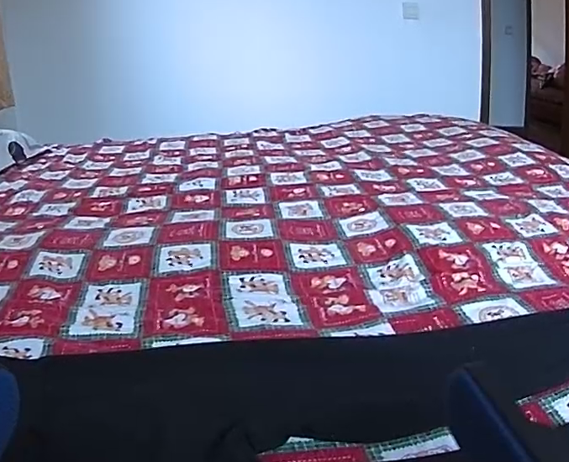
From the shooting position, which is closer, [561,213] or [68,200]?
[561,213]

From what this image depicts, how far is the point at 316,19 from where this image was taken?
235.0 cm

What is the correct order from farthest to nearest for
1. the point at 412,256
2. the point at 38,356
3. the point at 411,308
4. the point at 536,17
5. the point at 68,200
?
the point at 536,17
the point at 68,200
the point at 412,256
the point at 411,308
the point at 38,356

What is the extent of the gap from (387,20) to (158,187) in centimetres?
186.8

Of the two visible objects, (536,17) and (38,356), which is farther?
(536,17)

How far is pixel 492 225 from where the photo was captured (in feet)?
2.540

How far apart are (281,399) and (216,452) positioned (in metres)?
0.086

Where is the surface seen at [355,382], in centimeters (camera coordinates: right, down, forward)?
(6.7, 13.8, 45.3)

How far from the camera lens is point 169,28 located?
2.236m

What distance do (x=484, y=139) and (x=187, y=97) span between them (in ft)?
4.985

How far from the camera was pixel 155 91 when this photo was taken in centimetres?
232.7

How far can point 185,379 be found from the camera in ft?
1.428

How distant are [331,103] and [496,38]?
2.366 metres

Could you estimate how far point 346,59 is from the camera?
2.447m

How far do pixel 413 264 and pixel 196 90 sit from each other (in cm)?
192.2

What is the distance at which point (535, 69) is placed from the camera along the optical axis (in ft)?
13.902

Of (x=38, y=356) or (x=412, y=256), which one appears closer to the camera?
(x=38, y=356)

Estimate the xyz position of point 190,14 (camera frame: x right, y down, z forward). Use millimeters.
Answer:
(-424, -1012, 2229)

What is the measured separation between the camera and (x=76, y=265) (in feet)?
2.208

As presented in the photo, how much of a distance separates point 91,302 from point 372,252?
1.267ft

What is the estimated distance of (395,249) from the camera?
728mm

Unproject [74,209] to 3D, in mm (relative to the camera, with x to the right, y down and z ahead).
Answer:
(-388, -39, 900)

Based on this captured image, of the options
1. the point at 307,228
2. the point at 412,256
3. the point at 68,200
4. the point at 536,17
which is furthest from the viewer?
the point at 536,17
